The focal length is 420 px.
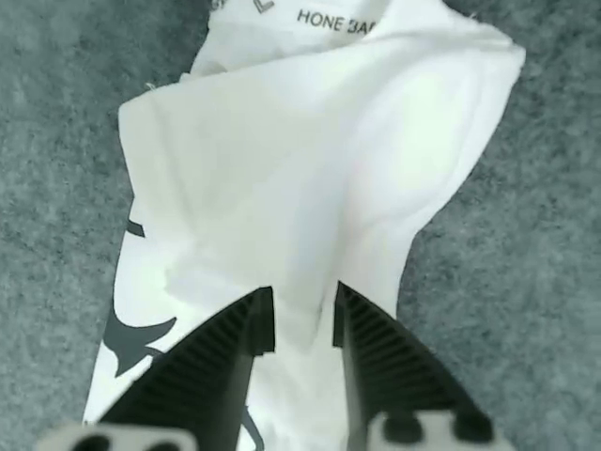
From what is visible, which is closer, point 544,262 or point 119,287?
point 544,262

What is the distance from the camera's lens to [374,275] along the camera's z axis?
5.70 inches

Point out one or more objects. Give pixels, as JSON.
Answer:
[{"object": "white shirt", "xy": [310, 160]}]

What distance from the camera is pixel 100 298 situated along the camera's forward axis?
18.0 centimetres

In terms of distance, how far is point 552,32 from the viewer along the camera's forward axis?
0.136 metres

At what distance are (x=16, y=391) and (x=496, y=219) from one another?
8.76 inches

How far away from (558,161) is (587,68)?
3.1 cm

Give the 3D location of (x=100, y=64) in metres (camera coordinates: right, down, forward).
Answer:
(-0.073, -0.060, 0.157)

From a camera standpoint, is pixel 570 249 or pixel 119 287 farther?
pixel 119 287

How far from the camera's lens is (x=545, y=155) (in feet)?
0.476

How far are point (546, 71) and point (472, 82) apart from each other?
3.6 centimetres

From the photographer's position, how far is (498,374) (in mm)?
166

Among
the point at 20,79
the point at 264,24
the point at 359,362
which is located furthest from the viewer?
the point at 20,79

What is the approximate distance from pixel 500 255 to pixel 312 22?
4.12 inches

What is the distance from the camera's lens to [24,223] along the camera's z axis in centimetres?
17.7

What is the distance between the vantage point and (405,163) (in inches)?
5.21

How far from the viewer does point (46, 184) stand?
0.172m

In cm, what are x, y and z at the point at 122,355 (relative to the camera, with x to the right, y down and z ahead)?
(-7.5, 5.5, 18.2)
